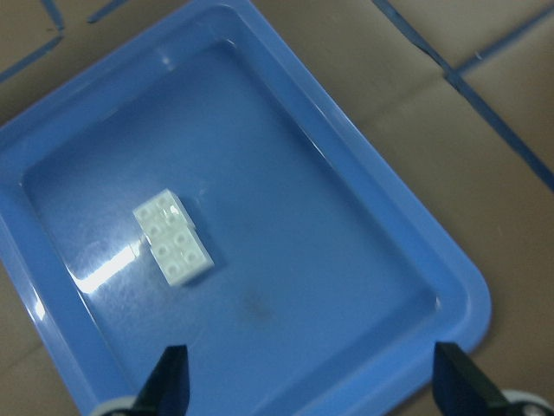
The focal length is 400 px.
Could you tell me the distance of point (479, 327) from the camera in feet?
0.794

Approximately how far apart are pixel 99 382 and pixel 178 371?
7.43 inches

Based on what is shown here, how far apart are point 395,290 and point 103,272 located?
0.219 metres

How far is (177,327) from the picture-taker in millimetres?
292

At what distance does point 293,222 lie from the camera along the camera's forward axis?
0.988 ft

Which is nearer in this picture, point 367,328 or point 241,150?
point 367,328

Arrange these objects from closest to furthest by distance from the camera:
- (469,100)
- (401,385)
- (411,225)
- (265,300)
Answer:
1. (401,385)
2. (411,225)
3. (265,300)
4. (469,100)

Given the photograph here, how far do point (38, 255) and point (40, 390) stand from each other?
0.327ft

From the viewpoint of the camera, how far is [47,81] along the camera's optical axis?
0.357 m

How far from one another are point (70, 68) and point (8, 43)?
0.073 m

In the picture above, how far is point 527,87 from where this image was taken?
0.308 metres

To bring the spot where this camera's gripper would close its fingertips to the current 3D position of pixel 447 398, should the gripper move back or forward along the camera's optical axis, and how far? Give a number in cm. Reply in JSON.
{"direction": "back", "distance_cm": 2.6}

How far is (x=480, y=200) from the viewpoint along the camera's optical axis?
293 millimetres

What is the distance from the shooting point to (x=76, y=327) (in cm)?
29.4

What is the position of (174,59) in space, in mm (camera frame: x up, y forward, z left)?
(124, 341, 92)

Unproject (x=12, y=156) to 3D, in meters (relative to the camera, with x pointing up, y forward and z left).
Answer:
(0.040, 0.325, 0.220)

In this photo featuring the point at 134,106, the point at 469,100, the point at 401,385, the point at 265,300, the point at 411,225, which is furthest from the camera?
the point at 134,106

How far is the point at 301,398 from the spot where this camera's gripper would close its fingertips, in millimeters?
134

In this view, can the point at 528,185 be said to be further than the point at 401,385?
Yes

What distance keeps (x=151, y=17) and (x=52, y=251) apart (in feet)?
0.728

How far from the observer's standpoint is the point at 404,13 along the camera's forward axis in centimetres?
33.6

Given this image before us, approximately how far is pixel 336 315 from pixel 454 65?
0.714ft

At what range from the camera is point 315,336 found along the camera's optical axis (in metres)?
0.281

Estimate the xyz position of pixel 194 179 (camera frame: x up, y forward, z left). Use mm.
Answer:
(20, 318, 70)

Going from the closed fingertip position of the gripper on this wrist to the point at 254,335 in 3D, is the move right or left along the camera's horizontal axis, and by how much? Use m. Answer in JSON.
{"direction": "left", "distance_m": 0.031}

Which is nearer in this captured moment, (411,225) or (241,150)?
(411,225)

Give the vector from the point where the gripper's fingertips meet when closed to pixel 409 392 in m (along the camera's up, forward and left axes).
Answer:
(-0.053, 0.082, -0.066)
